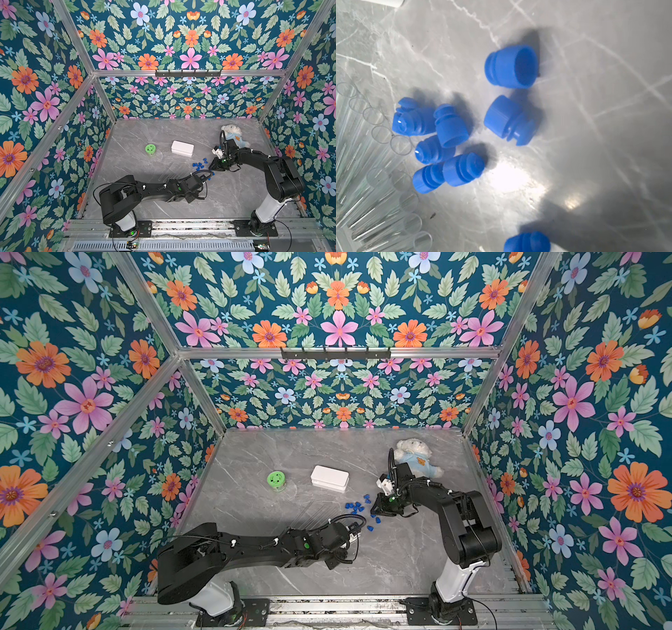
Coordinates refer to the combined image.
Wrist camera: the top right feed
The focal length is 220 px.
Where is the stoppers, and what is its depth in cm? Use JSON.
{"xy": [511, 67], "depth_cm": 8.1}
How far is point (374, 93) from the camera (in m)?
0.17
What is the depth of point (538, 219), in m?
0.11
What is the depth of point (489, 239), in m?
0.13
